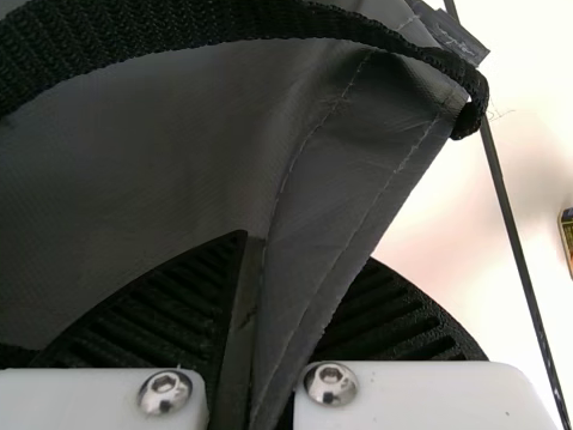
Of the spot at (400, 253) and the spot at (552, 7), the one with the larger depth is the spot at (552, 7).
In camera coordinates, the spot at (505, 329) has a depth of 471 millimetres.
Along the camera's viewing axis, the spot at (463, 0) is 509 millimetres out.
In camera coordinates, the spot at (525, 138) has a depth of 532 millimetres.
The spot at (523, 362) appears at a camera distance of 478 millimetres.
